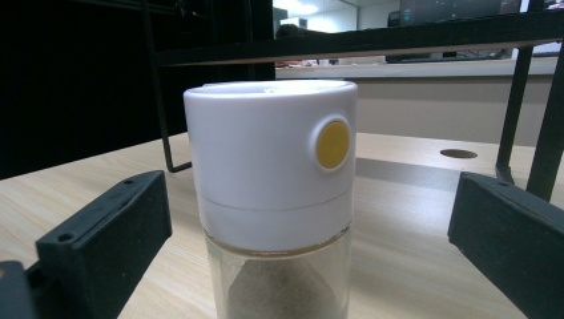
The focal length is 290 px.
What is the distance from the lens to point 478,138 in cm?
150.1

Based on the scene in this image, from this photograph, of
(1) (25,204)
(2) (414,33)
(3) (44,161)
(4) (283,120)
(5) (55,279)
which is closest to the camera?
(5) (55,279)

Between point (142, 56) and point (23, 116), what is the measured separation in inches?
22.33

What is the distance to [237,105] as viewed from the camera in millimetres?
81

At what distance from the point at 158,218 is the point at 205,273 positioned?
0.648ft

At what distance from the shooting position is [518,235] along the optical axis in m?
0.067

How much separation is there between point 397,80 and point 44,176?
1.635 meters

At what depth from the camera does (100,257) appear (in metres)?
0.063

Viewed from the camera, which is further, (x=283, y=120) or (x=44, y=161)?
(x=44, y=161)

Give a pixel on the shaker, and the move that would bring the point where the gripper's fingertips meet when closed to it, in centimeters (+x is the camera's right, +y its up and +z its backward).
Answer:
(273, 200), offset (-1.1, -0.6, 2.3)

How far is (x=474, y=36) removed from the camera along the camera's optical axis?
0.251 m

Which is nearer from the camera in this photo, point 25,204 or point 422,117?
point 25,204

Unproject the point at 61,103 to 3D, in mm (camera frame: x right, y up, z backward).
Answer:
(-888, 228, -1159)

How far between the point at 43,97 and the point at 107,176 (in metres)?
0.880

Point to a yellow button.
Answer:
(333,144)

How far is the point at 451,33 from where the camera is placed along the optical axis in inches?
10.05

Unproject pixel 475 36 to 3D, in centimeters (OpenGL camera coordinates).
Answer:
(16.9, 10.7, -25.0)

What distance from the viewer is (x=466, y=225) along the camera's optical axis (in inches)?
3.21

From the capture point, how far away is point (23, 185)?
1.616 feet
